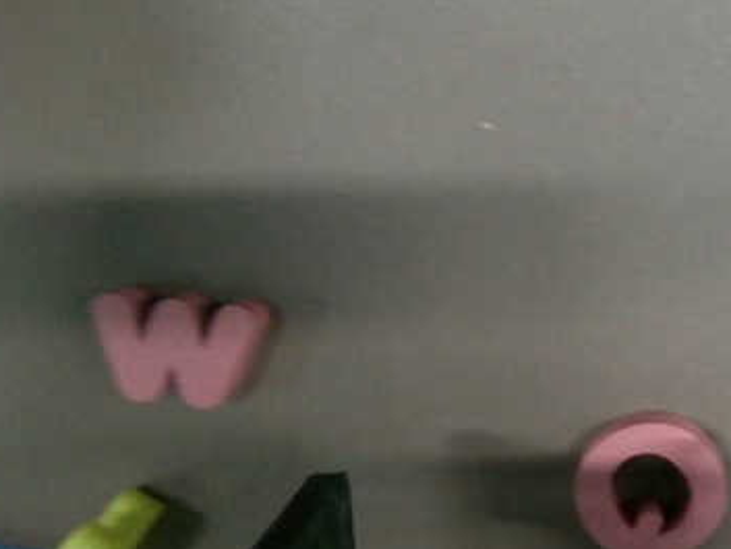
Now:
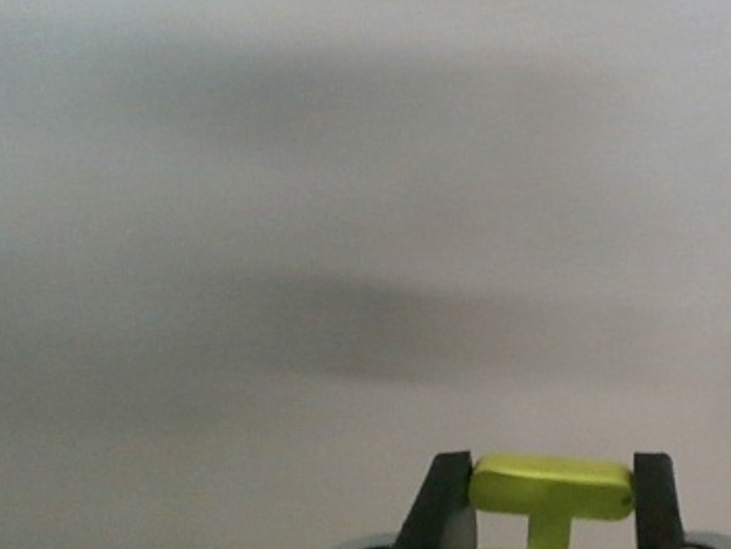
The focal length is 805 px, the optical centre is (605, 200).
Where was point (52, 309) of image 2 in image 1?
[714, 22]
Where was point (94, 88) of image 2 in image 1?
out of view
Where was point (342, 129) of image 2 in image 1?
out of view
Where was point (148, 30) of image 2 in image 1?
out of view
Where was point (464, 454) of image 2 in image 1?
on the gripper
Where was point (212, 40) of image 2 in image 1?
out of view
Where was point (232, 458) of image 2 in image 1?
out of view
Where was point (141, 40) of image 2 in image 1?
out of view
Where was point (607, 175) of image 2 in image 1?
out of view
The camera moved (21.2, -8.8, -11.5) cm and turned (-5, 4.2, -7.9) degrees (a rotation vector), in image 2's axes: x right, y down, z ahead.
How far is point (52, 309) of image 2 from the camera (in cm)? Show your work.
Same point in image 1: (714, 22)
Lens distortion: small
With the camera's turn undone = (714, 22) rotated by (5, -4.2, 7.9) degrees = (685, -38)
Disparity in x = 685 - 52 = 633 px
Pixels from centre = 685 - 605 = 80 px
Depth = (focal length * move right - pixels from centre * move ahead) / disparity = (805 * 21.2 - 80 * (-11.5)) / 633 = (17066 - (-920)) / 633 = 17986 / 633 = 28.4 cm
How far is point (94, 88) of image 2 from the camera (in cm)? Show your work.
Same point in image 1: out of view, so can't triangulate
Depth by eye ≈ 26.6 cm
